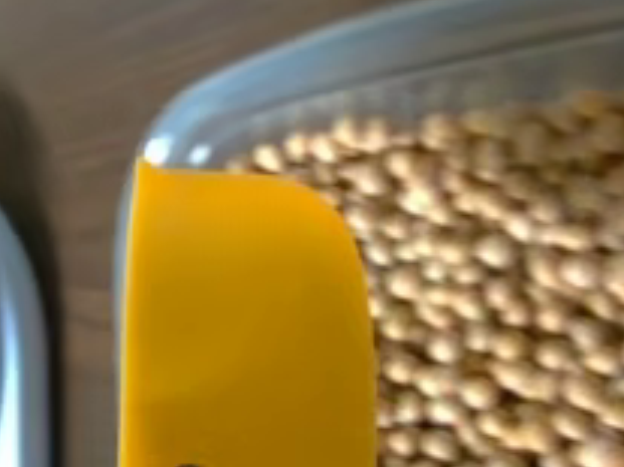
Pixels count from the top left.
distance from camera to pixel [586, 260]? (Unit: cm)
About 18.9 centimetres.

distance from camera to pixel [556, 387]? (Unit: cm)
About 18.8 centimetres.

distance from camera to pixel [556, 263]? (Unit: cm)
About 19.2 centimetres.

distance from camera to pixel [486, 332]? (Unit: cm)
About 19.5 centimetres.

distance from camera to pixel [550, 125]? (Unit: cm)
About 19.1 centimetres.

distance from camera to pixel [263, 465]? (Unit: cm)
About 11.2 centimetres.

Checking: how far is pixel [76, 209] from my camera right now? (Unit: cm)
About 37.2 centimetres.

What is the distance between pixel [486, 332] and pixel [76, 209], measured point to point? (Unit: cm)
About 21.7 centimetres.

